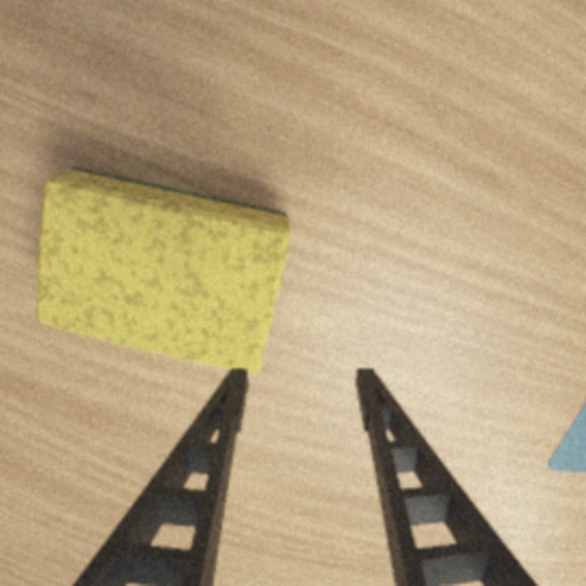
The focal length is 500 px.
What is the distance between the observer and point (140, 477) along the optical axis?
272 mm

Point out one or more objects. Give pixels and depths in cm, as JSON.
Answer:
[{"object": "sponge", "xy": [159, 268], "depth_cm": 19.1}]

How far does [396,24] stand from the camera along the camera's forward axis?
0.600ft

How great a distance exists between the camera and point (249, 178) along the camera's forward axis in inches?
8.16

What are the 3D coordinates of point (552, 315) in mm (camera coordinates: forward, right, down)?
(240, 137, 16)

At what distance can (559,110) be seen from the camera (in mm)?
198

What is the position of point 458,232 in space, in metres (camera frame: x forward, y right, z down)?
(0.220, 0.077, -0.027)

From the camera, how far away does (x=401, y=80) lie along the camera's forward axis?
19.2 cm

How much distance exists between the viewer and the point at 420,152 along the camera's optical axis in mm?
205

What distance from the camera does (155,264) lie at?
0.190 m

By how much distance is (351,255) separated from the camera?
222 mm

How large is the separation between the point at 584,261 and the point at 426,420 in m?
0.120
